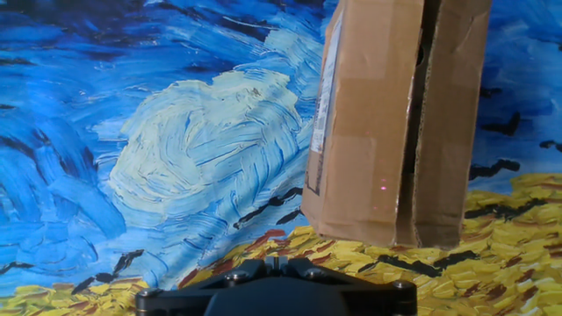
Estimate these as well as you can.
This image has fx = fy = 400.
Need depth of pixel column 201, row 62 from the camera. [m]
Around 0.438 m.
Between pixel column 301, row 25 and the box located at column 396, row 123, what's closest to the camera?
The box located at column 396, row 123.
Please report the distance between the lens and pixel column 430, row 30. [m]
Around 0.295 m.
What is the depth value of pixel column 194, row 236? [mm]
Around 437 mm.
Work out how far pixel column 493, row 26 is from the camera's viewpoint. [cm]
Around 45.2 cm.
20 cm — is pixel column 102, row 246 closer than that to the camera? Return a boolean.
False
